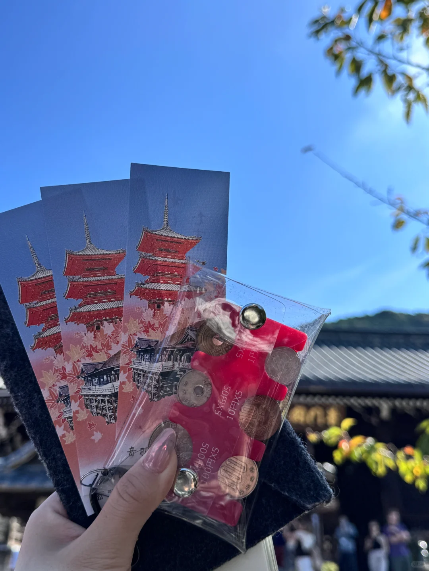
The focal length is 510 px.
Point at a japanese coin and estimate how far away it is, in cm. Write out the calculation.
Location: (179, 441)
Edges: (161, 423), (190, 458)
Size in the image = √((190 − 161)² + (458 − 423)²) = 45 px
Physical size ≈ 2.5 cm
Depth = focal length × physical size ÷ size in the image = 510 × 2.5 ÷ 45 = 28.3 cm
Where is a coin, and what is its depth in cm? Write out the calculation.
Location: (105, 486)
Edges: (92, 507), (118, 466)
Size in the image = √((118 − 92)² + (507 − 466)²) = 49 px
Physical size ≈ 2.8 cm
Depth = focal length × physical size ÷ size in the image = 510 × 2.8 ÷ 49 = 29.1 cm
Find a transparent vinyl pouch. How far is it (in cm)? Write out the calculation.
Location: (214, 397)
Edges: (177, 516), (250, 287)
Size in the image = √((250 − 177)² + (516 − 287)²) = 240 px
Physical size ≈ 13.5 cm
Depth = focal length × physical size ÷ size in the image = 510 × 13.5 ÷ 240 = 28.7 cm
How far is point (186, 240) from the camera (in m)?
0.32
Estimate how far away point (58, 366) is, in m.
0.31
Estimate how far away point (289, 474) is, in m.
0.31
